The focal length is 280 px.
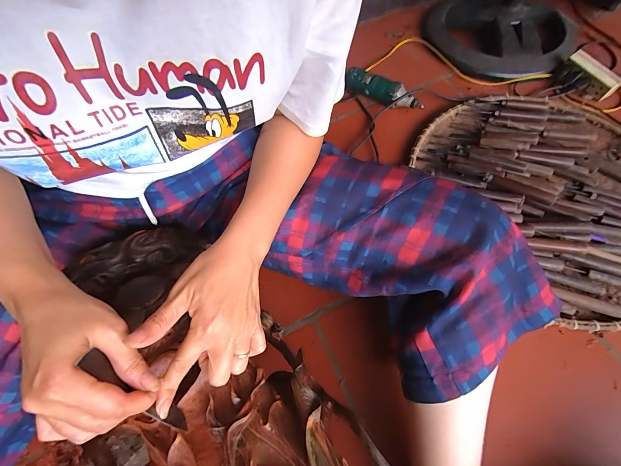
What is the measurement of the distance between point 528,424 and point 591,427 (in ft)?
0.263

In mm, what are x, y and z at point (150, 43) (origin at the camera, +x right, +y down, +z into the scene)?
(-110, -130, 194)

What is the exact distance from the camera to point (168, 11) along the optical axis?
18.2 cm

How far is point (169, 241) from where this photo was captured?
1.171 ft

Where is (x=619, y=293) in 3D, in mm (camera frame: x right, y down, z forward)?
(531, 105, 483)

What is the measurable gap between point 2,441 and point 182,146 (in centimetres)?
43.4

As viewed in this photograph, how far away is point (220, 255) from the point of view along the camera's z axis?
0.879 feet

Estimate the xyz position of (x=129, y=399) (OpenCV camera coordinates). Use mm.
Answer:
(-137, 126, 213)

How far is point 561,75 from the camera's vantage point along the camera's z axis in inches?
28.47

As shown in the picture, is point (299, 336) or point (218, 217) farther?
point (299, 336)

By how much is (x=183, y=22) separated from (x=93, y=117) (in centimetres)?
10.1

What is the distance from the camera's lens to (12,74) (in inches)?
6.87

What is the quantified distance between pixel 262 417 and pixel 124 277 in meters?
0.214

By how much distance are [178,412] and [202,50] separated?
31.0 centimetres

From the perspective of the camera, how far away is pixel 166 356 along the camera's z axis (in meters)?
0.289

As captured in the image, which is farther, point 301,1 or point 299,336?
point 299,336

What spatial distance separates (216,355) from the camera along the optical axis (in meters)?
0.256

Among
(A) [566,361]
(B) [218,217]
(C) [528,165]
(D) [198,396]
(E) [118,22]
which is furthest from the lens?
(C) [528,165]

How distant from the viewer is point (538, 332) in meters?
0.479

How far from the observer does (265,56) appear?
224 millimetres

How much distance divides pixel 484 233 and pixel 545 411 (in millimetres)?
380

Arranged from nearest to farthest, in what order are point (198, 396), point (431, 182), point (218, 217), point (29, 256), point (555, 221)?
point (29, 256) → point (198, 396) → point (431, 182) → point (218, 217) → point (555, 221)

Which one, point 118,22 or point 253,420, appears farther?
point 253,420
